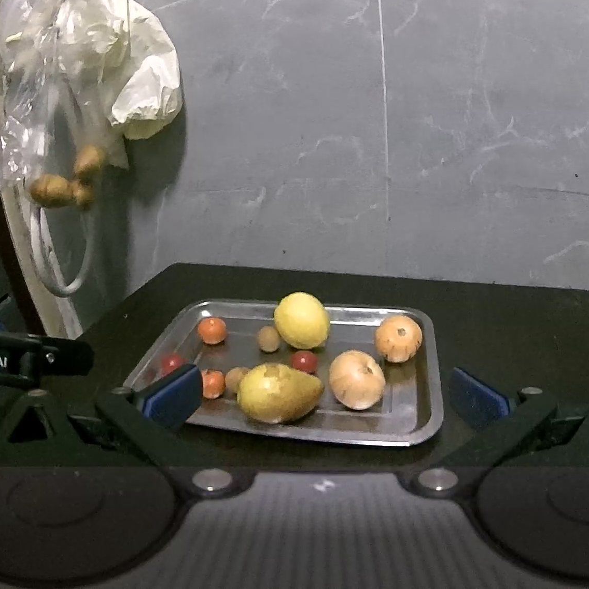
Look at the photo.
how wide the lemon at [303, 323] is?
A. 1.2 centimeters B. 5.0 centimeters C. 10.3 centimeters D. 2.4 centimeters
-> B
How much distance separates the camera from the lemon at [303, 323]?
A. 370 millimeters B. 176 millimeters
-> A
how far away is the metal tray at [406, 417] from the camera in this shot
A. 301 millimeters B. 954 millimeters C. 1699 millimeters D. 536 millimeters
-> A
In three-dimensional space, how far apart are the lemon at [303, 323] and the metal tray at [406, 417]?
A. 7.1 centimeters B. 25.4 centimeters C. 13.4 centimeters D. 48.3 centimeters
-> C
